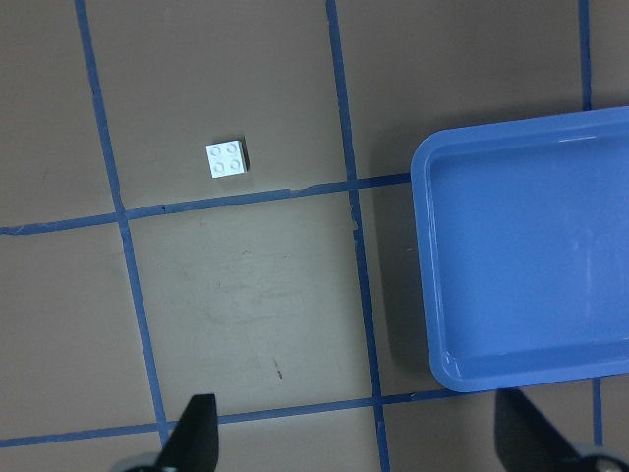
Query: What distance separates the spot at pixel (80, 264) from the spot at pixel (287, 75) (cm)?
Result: Close to 29.1 centimetres.
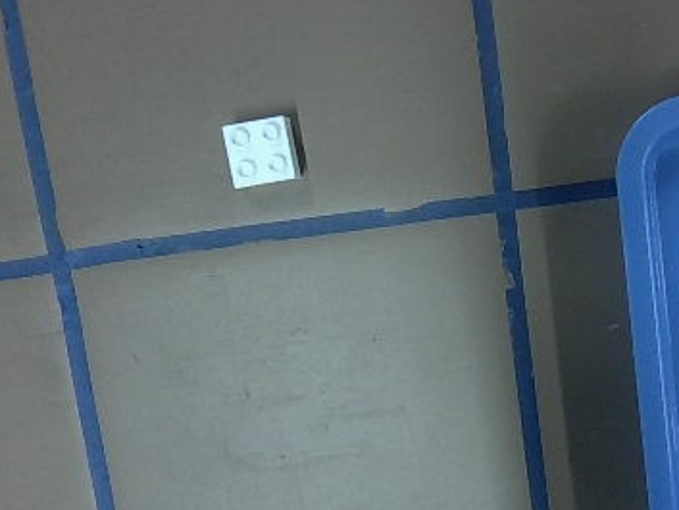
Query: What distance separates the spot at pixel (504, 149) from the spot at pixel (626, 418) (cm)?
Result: Close to 16.0 centimetres.
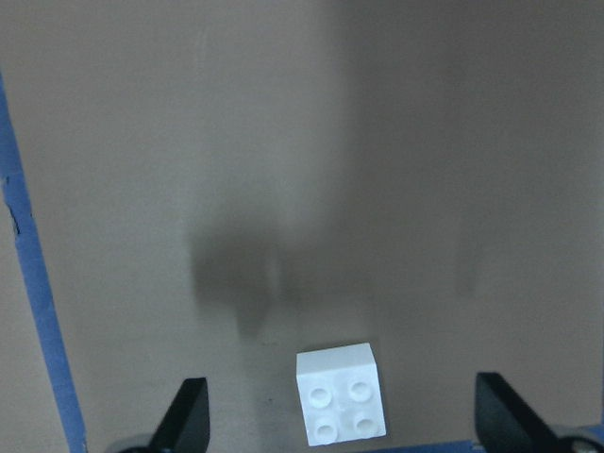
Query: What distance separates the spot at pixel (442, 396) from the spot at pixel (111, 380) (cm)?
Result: Close to 14.5 centimetres.
